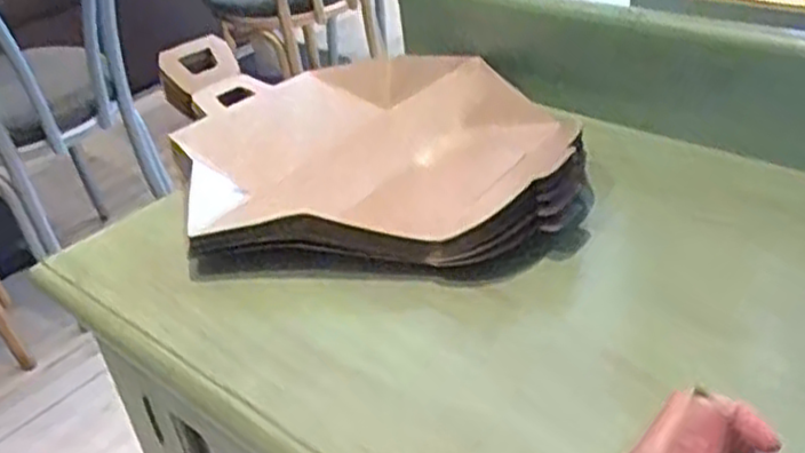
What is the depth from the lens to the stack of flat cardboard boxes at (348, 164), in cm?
68.4
